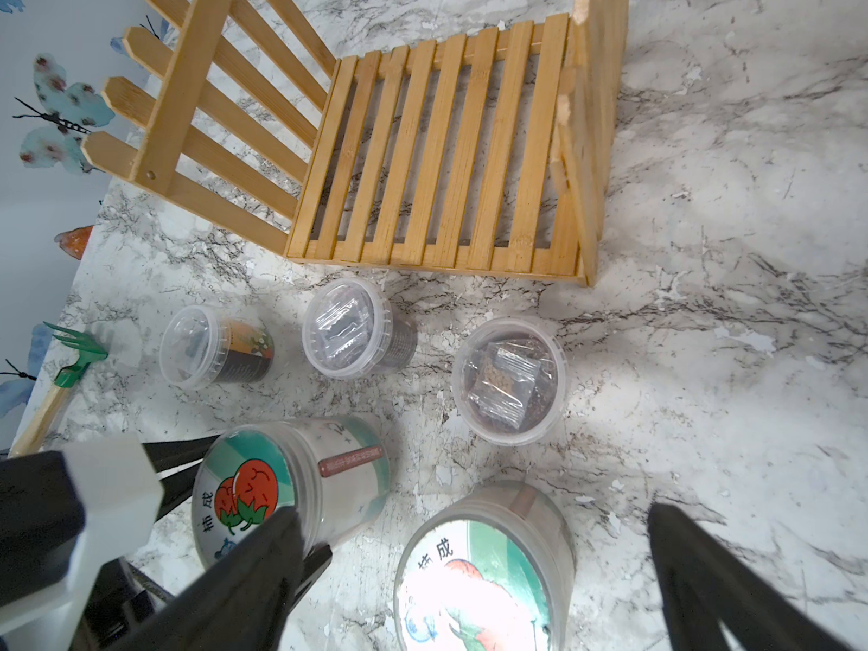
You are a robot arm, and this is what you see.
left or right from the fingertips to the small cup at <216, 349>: left
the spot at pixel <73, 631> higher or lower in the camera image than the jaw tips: lower
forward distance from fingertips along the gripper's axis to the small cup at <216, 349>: 20.0 cm
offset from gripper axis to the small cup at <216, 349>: 21.2 cm to the left; 6.6 cm down
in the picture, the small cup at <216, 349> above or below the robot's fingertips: above
